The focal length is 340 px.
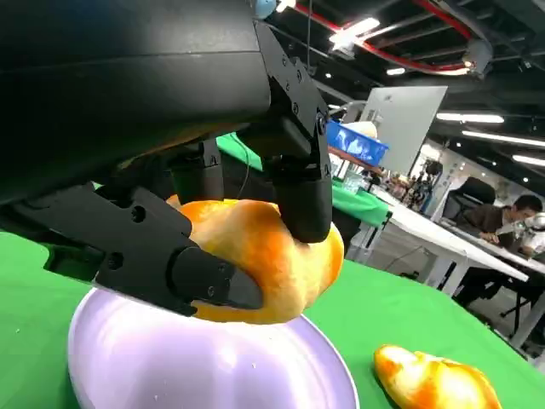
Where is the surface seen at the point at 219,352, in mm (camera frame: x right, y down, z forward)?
(-44, 112, 254)

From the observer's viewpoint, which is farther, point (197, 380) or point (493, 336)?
point (493, 336)

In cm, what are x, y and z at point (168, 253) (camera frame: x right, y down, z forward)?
(-3.2, 1.4, 9.8)

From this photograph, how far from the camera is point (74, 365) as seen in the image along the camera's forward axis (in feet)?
0.537

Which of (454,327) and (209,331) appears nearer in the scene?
(209,331)

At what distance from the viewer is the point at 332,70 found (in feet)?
19.647

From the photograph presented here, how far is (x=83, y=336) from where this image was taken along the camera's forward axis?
19.2 centimetres

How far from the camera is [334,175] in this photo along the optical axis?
3.286 ft

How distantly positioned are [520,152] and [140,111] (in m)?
6.589

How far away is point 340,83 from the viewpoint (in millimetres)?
6075

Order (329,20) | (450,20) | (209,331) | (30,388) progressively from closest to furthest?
(30,388) < (209,331) < (450,20) < (329,20)

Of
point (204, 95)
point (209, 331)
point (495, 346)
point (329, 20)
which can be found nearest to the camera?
point (204, 95)

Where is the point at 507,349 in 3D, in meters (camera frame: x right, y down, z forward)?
(0.360, 0.225, 0.517)

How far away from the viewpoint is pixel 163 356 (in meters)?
0.227

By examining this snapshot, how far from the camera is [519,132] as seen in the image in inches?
200.84

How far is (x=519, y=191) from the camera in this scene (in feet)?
18.414

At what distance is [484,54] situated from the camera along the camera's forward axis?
172.08 inches

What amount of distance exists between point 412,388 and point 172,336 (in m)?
0.194

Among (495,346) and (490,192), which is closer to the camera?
(495,346)

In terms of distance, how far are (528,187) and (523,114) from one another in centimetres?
142.4

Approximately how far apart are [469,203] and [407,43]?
376.9 cm

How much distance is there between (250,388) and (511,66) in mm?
5705

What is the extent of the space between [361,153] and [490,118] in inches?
205.15
